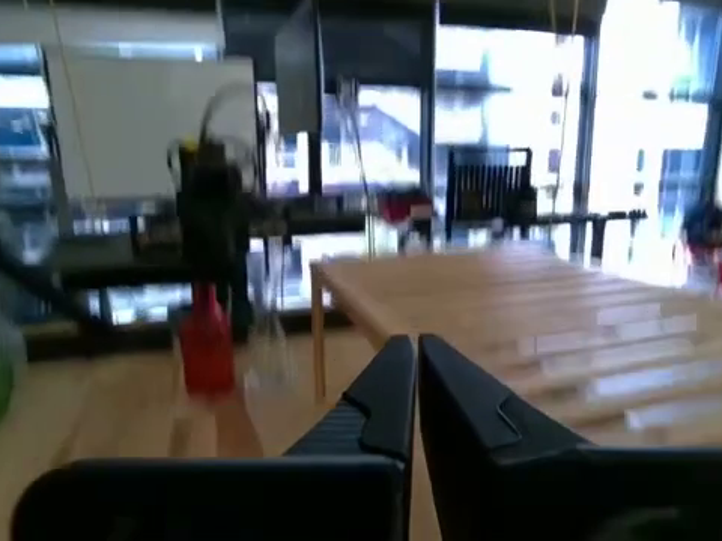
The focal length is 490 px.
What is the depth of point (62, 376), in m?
0.63
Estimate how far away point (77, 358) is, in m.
0.69
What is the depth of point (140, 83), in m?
2.87
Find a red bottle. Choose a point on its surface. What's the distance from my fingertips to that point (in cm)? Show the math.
Where the fingertips would meet: at (416, 354), depth ~ 10.9 cm
Red bottle: at (203, 331), depth ~ 56.7 cm
Ahead = object depth - fingertip depth = 56.7 - 10.9 = 45.8 cm
Right of the fingertips ~ -20.3 cm
Down from the fingertips ~ 5.1 cm
Distance = sqrt(ahead**2 + right**2 + down**2) = sqrt(45.8**2 + (-20.3)**2 + 5.1**2) = 50.4 cm
